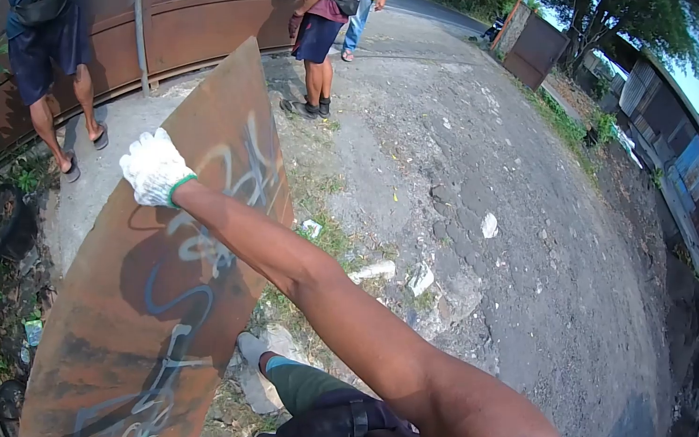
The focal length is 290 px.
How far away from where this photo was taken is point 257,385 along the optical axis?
1.029 meters

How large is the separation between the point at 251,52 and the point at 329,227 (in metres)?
1.040

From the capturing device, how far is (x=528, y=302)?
188.0 centimetres

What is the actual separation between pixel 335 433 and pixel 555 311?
2.423 meters

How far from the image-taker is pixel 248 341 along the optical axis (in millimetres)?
1101

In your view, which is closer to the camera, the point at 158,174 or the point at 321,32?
the point at 158,174

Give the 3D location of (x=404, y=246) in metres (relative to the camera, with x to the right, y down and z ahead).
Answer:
(0.335, 0.167, 1.724)

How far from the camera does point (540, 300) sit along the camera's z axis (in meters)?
1.928

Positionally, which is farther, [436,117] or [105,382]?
[436,117]

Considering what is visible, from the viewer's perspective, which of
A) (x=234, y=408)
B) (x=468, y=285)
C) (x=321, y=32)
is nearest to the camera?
(x=234, y=408)

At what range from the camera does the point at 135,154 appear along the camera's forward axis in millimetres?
350

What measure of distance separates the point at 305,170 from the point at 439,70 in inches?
109.74

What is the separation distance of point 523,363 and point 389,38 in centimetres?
389.4

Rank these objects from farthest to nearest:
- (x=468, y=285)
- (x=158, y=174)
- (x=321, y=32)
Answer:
(x=468, y=285), (x=321, y=32), (x=158, y=174)

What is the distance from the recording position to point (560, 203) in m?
2.754

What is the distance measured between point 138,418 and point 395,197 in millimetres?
1789

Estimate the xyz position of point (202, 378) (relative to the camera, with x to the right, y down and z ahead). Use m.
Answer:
(-0.535, 0.593, 0.850)

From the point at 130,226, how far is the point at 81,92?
1077mm

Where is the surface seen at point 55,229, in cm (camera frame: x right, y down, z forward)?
(-145.2, 2.7, 87.2)

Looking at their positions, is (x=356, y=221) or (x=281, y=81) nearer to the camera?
(x=356, y=221)

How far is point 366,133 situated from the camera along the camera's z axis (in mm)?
2113

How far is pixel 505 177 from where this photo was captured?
254.0cm

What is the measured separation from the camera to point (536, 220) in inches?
93.72
